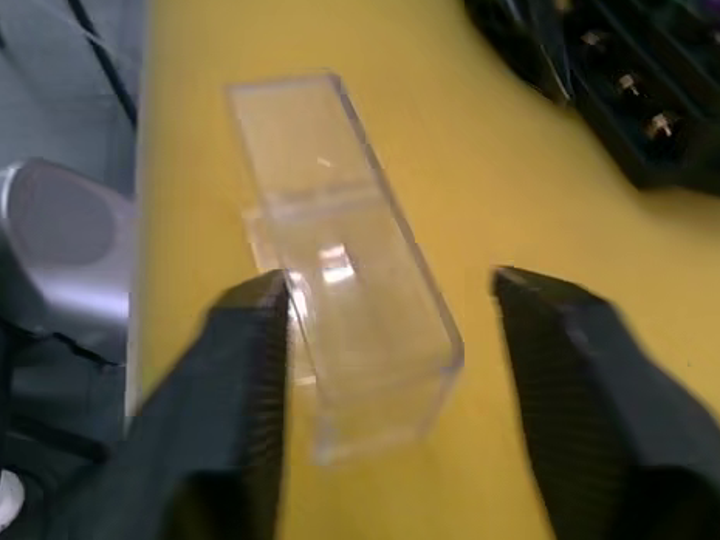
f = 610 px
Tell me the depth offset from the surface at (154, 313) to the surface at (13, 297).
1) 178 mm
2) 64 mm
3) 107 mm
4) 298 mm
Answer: 1)
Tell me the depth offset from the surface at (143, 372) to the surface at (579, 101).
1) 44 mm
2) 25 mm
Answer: 1)
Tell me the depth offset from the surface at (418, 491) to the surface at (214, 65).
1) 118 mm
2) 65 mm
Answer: 2)
